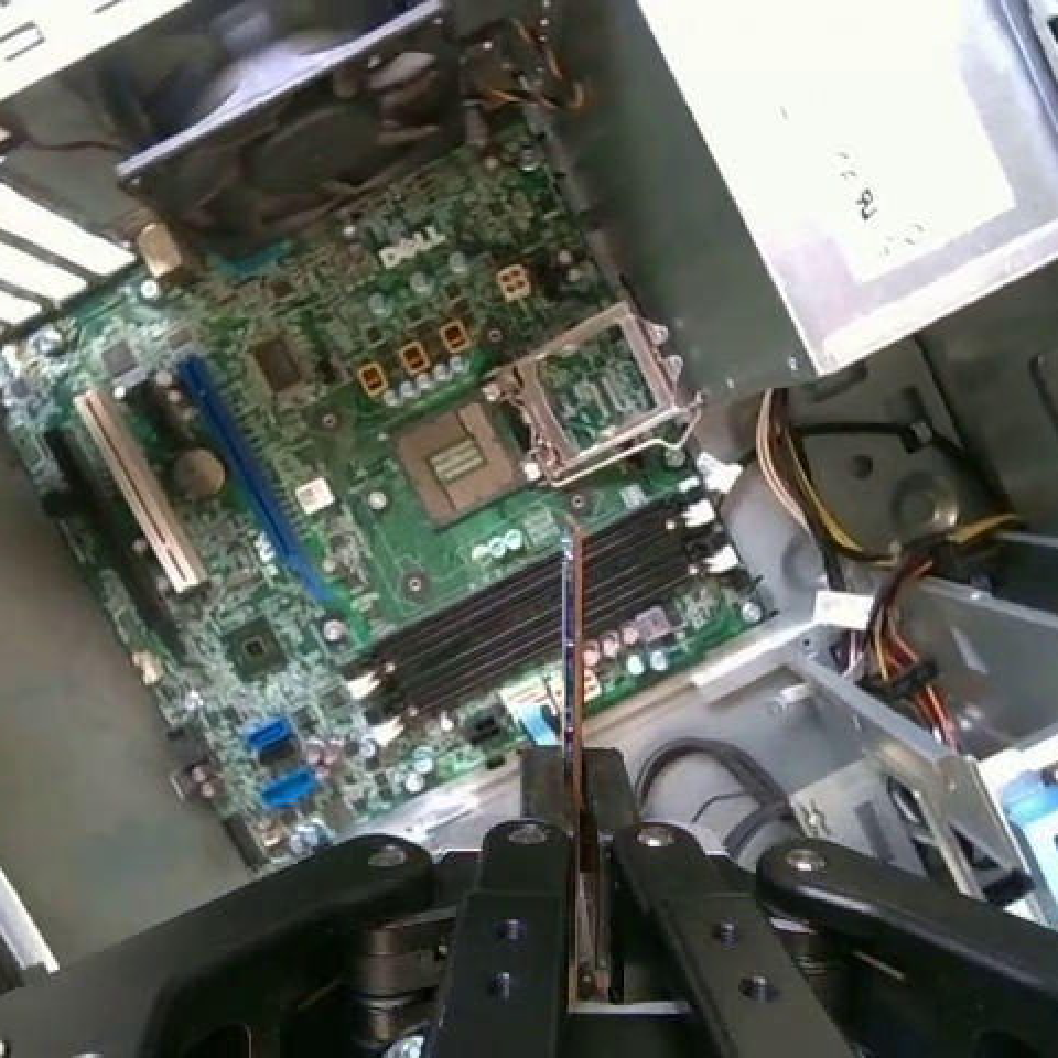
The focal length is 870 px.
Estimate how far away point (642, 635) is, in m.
0.355
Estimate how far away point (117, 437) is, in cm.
33.9
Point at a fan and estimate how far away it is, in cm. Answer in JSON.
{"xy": [276, 111], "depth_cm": 21.7}
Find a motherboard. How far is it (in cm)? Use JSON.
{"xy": [316, 457], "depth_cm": 35.5}
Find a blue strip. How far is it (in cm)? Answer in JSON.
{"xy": [192, 373], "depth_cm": 34.3}
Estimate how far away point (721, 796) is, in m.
0.383
